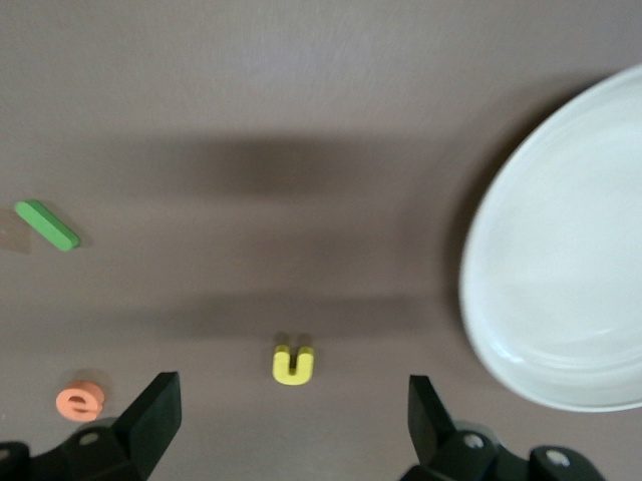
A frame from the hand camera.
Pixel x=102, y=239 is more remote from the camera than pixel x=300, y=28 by 3 cm.
